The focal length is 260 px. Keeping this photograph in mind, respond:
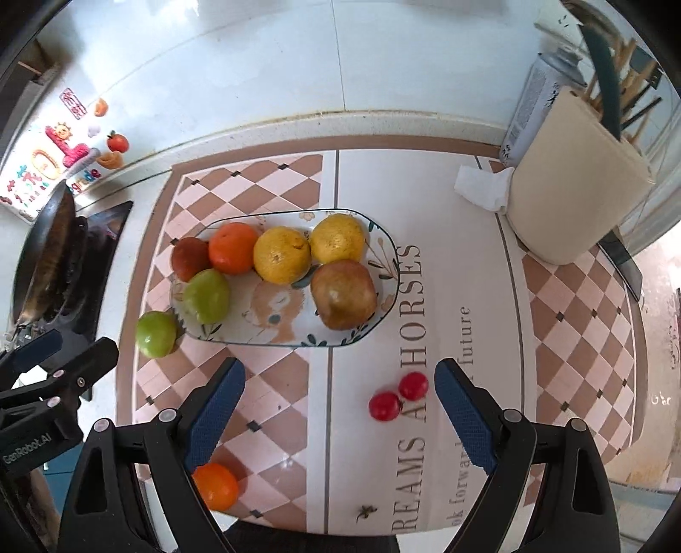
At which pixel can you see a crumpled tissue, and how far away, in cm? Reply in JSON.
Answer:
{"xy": [480, 188], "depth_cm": 31.2}

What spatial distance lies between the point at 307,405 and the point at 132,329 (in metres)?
0.291

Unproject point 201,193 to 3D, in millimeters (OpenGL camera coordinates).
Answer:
(-227, 158, -372)

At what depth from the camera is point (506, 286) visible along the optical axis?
276mm

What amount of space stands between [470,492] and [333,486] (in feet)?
0.519

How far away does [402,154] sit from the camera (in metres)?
0.356

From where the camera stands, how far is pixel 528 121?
0.235 meters

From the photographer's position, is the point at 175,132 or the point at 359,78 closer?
the point at 359,78

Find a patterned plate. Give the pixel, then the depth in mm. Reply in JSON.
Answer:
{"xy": [271, 328], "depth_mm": 274}

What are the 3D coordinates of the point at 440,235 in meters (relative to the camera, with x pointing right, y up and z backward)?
(0.126, 0.066, -0.305)

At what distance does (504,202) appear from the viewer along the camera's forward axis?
284 mm

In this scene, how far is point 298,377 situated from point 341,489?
136 mm

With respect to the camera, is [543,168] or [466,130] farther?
[466,130]

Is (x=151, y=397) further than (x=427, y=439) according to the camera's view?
Yes

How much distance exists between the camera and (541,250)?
0.873ft

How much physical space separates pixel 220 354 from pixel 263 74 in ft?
1.251

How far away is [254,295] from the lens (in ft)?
0.966

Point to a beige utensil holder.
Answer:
(570, 188)

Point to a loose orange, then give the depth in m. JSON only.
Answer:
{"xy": [217, 486], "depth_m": 0.195}

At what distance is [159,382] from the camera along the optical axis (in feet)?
0.908

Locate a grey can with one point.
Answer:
[536, 98]

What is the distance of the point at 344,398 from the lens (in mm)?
256
